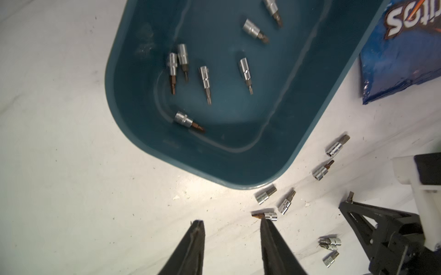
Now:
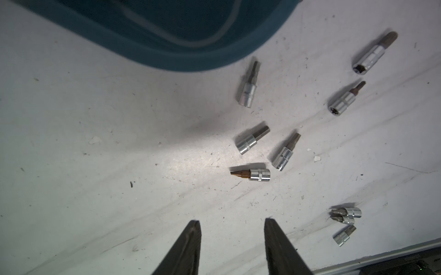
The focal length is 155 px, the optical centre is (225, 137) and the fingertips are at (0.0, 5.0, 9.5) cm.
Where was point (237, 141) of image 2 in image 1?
[256, 196]
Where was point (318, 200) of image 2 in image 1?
[310, 232]
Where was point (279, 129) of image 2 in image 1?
[282, 188]
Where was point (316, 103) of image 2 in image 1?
[305, 172]
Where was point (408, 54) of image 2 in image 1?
[360, 143]
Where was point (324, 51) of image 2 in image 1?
[308, 145]
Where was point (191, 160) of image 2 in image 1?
[228, 208]
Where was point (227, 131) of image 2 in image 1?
[250, 190]
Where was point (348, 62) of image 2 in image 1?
[322, 150]
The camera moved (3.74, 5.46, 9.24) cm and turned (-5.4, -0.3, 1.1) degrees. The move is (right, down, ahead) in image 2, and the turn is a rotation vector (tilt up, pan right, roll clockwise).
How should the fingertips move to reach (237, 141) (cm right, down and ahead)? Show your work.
In image 1: (256, 196)
Lens distortion: small, but non-square pixels can throw off triangulation
Depth by eye ≈ 14.1 cm
Right of the camera = (x − centre x) × depth ÷ focal length = (237 − 225) × 14.1 ÷ 155 = 1.1 cm
Down from the camera = (y − centre y) × depth ÷ focal length = (141 − 137) × 14.1 ÷ 155 = 0.4 cm
From the fingertips = (right, down, depth) − fingertips = (1.1, 0.4, 14.1) − (0.0, 5.0, 9.5) = (1.1, -4.6, 4.6) cm
Would closing now pinch that exact spot? no
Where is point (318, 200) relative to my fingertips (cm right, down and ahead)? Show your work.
In image 1: (310, 232)
Lens distortion: small, but non-square pixels can throw off triangulation
Depth by eye ≈ 18.8 cm
Right of the camera ≈ 11.4 cm
Down from the camera ≈ 7.2 cm
From the fingertips = (right, down, depth) − fingertips = (11.4, 7.2, 18.8) − (0.0, 5.0, 9.5) = (11.4, 2.2, 9.3) cm
Would closing now pinch that exact spot? no
